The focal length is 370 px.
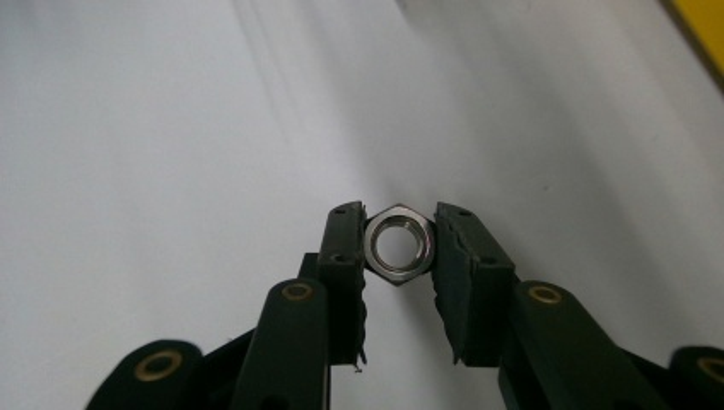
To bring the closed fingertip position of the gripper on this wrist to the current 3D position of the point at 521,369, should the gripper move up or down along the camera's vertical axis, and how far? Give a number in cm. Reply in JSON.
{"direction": "down", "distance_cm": 2.2}

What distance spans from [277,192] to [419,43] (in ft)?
0.263

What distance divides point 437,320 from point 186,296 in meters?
0.093

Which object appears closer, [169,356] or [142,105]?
[169,356]

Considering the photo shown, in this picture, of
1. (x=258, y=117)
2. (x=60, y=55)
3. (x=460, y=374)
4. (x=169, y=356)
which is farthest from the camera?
(x=60, y=55)

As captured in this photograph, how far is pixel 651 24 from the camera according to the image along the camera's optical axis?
133 mm

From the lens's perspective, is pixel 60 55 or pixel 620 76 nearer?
pixel 620 76

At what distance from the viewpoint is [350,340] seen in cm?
7.8

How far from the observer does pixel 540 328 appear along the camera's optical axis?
0.199 ft

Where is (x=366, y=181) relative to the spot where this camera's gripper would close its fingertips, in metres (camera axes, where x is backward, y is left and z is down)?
(-0.025, 0.007, -0.017)

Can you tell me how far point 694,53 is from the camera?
12.9 centimetres

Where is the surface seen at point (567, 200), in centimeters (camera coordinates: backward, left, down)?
(-12.6, -7.1, -0.2)

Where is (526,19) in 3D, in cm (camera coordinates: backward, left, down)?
(-14.0, -6.3, -7.1)

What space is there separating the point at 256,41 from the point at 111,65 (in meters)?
0.069

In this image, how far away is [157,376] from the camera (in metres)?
0.054

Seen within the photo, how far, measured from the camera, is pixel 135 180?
5.99 inches

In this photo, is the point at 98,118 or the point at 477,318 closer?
the point at 477,318

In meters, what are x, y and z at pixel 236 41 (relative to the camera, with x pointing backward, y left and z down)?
(-0.158, 0.053, -0.070)

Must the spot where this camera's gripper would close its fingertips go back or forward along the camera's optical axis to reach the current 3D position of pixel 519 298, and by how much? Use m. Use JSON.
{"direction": "back", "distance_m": 0.044}

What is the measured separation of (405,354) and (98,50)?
7.36 inches

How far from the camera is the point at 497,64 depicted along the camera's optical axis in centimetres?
13.8

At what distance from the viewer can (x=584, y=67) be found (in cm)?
13.3

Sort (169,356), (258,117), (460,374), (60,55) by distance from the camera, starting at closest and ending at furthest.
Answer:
(169,356)
(460,374)
(258,117)
(60,55)

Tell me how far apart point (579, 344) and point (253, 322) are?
107 mm

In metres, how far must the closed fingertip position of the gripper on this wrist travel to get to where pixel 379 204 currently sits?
0.024

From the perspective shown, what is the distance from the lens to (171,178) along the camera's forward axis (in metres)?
0.150

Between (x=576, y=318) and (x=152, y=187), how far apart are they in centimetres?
15.2
